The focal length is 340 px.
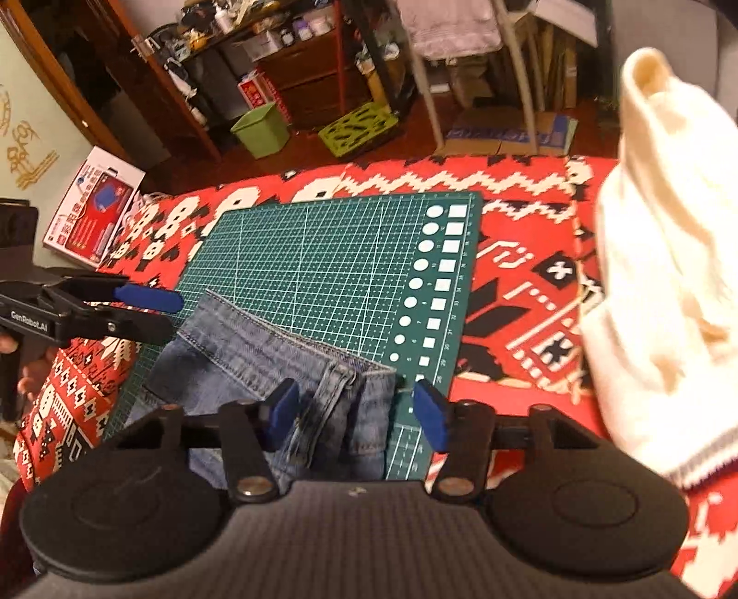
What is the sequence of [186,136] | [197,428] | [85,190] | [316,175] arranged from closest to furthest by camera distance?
[197,428] → [316,175] → [85,190] → [186,136]

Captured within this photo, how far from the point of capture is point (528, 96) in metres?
0.79

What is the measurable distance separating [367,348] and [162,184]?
2708 mm

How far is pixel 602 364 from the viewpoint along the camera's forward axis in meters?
0.12

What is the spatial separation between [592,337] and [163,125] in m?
3.03

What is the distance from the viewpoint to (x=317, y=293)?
261 millimetres

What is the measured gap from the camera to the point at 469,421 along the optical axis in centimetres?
8.3

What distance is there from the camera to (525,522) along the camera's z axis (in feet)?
0.15

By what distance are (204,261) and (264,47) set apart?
1.61 meters

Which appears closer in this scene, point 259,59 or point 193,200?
point 193,200

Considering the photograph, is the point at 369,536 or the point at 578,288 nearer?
the point at 369,536

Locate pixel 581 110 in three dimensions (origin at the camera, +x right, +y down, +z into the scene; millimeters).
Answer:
(934, -801, 1019)

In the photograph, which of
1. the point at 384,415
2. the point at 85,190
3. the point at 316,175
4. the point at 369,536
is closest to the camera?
the point at 369,536

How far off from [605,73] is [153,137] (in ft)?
10.56

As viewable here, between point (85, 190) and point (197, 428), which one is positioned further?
point (85, 190)

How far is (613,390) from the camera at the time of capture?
0.12 m

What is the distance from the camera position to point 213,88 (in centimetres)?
192.9

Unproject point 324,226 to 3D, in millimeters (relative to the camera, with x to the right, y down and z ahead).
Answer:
(-28, -70, 306)

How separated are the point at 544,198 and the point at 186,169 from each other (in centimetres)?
256.3

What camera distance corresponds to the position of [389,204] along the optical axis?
290mm

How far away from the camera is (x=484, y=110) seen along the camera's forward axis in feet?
3.94

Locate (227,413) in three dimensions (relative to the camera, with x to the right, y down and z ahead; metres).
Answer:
(-0.037, 0.032, 0.090)

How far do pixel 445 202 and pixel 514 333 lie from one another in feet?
0.43
